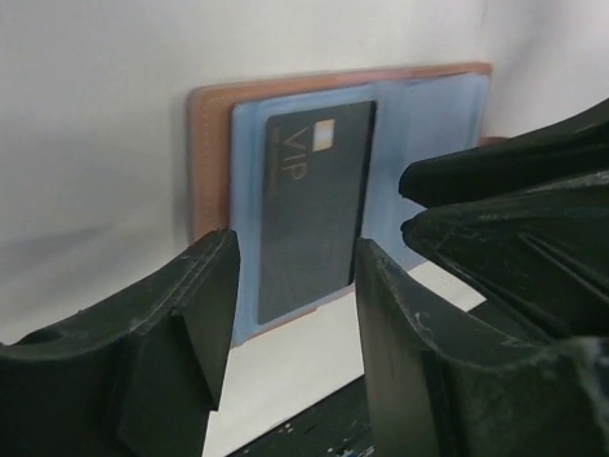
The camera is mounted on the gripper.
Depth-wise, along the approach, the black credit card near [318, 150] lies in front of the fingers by 48 mm.
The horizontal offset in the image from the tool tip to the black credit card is 7 mm to the right.
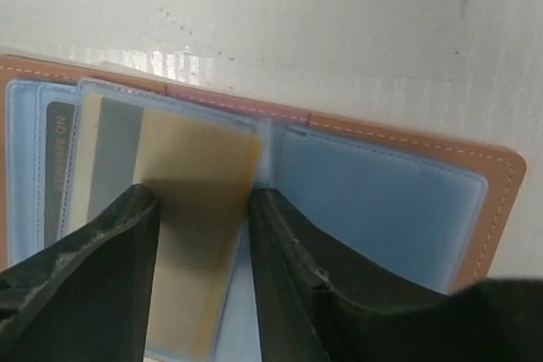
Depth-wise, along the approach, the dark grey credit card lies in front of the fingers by 23 mm.
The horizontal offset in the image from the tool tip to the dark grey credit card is 46 mm to the left.
